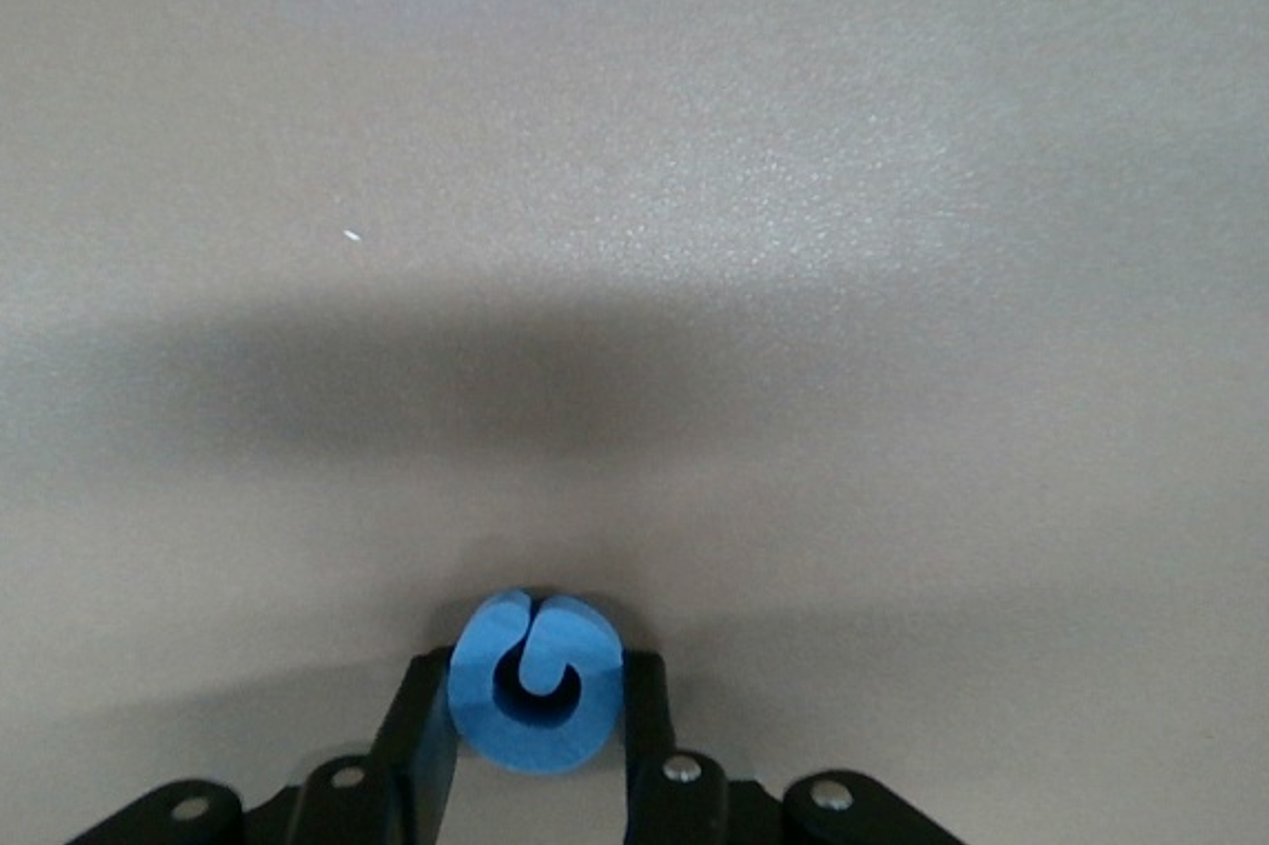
the round blue letter broader than 1.9 in no
what depth is the round blue letter at
I need it in inches. Leave out the unit. 5.6
